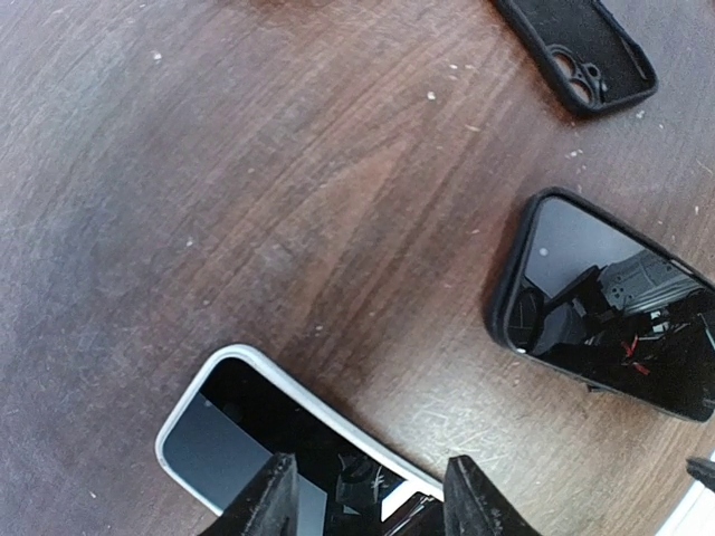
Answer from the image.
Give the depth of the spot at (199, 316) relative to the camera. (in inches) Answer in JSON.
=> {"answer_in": 6.2}
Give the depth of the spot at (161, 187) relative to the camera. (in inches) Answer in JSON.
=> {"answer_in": 6.3}
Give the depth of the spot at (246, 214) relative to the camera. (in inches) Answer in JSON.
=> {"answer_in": 6.2}
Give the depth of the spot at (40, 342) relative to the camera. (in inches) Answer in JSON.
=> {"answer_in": 6.1}
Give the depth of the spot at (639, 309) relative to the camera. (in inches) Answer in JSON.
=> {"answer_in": 5.7}
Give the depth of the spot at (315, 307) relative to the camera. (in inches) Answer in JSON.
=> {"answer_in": 6.2}
